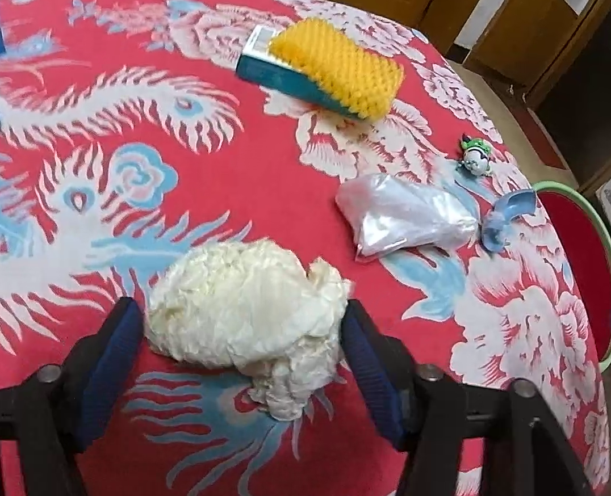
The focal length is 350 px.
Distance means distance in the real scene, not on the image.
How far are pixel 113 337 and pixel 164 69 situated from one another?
6.68 inches

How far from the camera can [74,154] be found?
0.442 ft

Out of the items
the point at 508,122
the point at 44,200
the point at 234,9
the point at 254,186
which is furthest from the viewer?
the point at 508,122

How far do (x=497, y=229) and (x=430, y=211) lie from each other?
0.073 metres

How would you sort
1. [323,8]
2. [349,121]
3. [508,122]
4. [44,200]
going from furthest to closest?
[508,122] > [323,8] > [349,121] > [44,200]

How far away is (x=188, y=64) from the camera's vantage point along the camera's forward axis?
191 millimetres

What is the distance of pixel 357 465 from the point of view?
0.122 metres

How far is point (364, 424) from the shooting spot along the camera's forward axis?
131 mm

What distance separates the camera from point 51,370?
0.217 ft

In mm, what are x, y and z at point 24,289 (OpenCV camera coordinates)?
(-106, 19, 102)

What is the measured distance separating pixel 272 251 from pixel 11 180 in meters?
0.126

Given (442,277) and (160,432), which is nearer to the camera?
(160,432)

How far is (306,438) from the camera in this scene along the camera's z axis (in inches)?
4.74

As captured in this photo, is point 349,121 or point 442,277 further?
point 349,121

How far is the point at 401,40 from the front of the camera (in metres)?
0.337

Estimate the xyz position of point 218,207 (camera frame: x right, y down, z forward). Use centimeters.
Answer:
(-3.9, -1.8, 15.2)

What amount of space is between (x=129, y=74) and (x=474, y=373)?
25.8cm

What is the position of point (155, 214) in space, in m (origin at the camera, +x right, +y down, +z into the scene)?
(-0.063, -0.014, 0.139)

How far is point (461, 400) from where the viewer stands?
73mm

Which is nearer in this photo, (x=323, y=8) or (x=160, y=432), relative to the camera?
(x=160, y=432)

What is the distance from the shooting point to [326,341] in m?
0.115

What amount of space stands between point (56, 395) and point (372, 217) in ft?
0.449

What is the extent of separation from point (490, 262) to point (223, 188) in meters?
0.170
